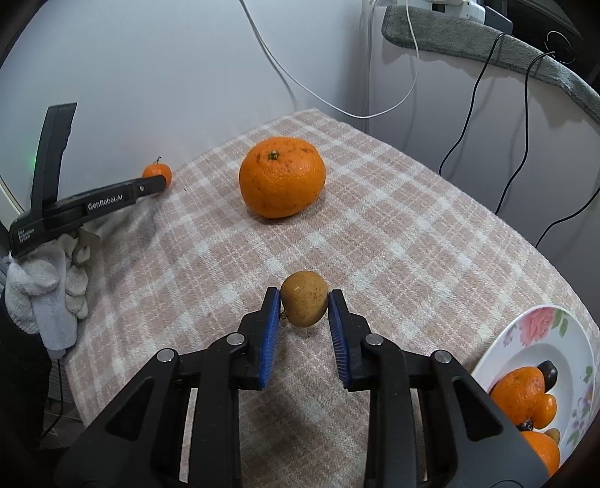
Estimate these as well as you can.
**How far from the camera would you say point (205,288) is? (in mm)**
About 158 mm.

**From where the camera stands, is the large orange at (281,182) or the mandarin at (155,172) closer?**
The large orange.

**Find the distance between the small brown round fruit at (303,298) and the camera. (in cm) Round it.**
About 11 cm.

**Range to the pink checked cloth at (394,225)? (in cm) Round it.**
About 18 cm.

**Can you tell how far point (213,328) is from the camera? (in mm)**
About 139 mm.

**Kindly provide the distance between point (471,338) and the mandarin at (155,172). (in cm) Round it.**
About 32 cm.

